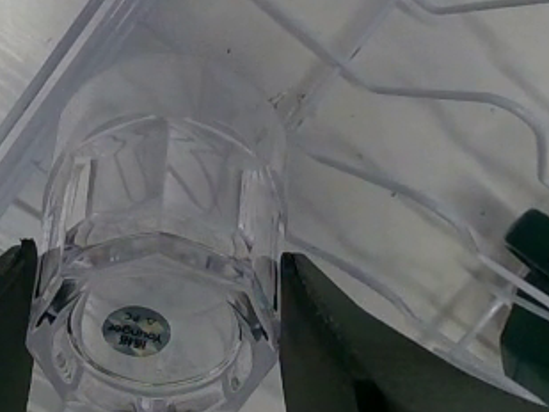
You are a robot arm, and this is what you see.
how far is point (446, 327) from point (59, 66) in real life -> 19 centimetres
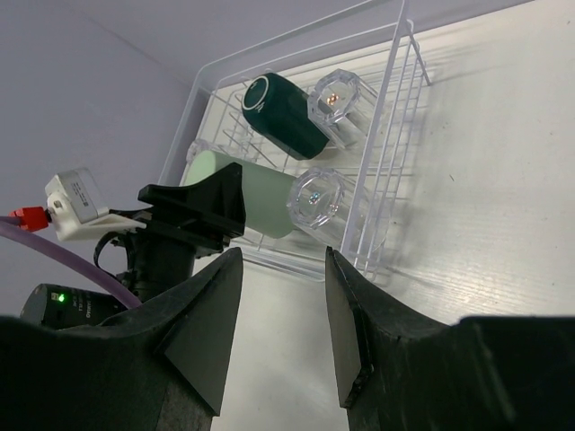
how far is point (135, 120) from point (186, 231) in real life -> 54 centimetres
